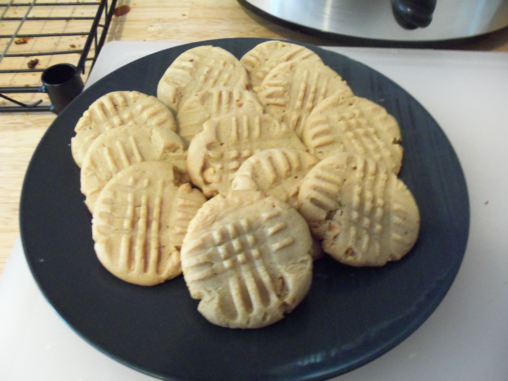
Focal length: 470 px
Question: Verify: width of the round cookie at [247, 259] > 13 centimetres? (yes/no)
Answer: No

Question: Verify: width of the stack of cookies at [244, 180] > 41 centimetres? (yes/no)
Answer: No

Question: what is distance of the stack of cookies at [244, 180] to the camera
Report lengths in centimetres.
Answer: Roughly 27.2 centimetres

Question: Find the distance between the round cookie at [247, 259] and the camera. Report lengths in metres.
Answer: Roughly 0.248 metres

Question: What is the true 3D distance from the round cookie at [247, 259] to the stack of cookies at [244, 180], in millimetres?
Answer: Roughly 48 millimetres

